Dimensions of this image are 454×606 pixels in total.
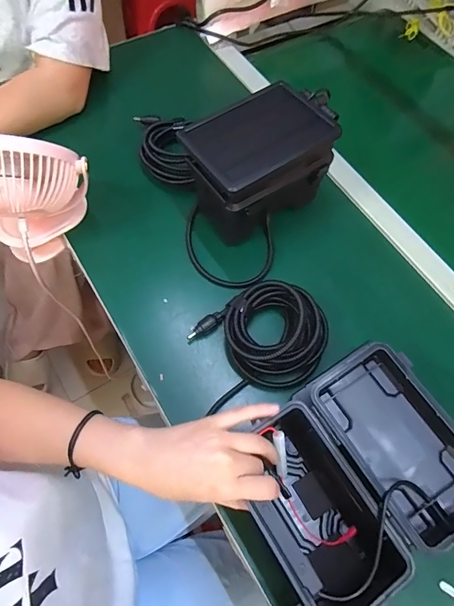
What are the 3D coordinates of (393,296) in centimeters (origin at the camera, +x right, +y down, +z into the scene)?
(23.7, -0.9, 54.8)

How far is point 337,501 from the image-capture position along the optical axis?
1.323 feet

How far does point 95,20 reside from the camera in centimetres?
60.5

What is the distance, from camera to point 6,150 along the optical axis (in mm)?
392

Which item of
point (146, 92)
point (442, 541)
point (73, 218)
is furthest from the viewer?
point (146, 92)

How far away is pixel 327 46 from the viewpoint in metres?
0.825

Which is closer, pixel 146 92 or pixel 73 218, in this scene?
pixel 73 218

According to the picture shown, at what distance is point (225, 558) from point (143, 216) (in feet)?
1.681

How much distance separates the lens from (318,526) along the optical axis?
16.11 inches

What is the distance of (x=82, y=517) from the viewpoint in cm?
41.5

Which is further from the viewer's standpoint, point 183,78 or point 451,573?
point 183,78

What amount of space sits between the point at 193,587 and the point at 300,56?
38.71 inches

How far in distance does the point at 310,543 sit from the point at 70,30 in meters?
0.740

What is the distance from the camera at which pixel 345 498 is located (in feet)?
1.316

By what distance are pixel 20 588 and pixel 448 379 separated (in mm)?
510

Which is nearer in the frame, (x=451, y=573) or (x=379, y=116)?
(x=451, y=573)

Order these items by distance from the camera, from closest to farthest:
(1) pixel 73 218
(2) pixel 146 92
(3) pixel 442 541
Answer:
(3) pixel 442 541 → (1) pixel 73 218 → (2) pixel 146 92

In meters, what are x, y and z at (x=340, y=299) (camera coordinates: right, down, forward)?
(0.164, -0.005, 0.559)

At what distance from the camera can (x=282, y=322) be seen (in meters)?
0.499

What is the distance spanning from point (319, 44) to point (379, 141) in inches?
10.28

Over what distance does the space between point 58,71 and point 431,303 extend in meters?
0.639

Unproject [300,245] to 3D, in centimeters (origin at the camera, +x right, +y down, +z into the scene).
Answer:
(10.6, -8.3, 55.4)

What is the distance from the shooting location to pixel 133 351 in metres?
0.478
